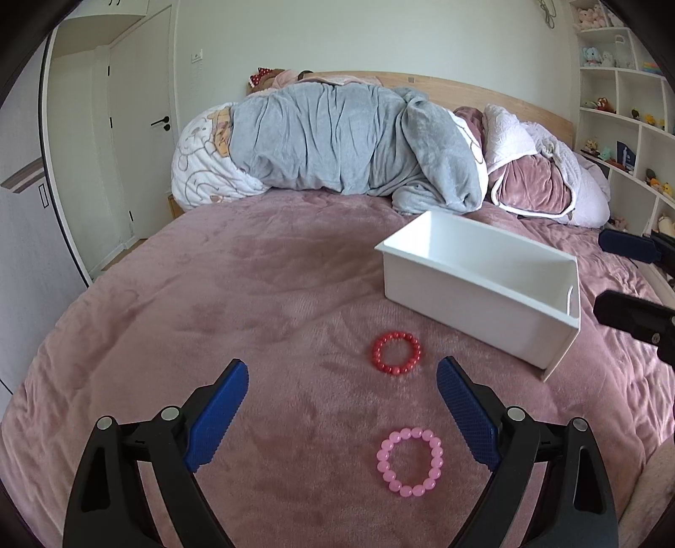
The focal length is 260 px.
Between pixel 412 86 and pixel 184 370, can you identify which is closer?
pixel 184 370

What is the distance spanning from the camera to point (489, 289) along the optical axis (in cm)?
25.9

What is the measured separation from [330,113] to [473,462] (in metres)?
0.918

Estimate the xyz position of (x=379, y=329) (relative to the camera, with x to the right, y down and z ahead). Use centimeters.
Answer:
(5.5, 5.3, 35.8)

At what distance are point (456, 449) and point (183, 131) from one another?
1.183 meters

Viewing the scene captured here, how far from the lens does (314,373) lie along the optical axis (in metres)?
0.303

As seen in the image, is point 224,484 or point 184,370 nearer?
point 224,484

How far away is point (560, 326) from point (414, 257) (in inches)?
8.16

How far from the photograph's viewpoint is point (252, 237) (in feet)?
1.937

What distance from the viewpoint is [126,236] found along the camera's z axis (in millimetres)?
1785

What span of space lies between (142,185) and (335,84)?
1.813 m

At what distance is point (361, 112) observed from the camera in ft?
2.275

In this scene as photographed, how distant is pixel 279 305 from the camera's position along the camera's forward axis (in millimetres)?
411

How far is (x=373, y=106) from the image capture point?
692 mm

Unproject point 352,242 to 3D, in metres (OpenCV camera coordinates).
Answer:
(0.029, -0.108, 0.572)

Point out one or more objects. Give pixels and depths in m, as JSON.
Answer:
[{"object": "pink bedspread", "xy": [262, 295], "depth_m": 0.432}, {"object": "tray", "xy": [464, 291], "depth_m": 0.298}]

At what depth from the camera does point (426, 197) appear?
2.180 ft

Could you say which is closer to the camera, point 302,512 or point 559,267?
point 302,512
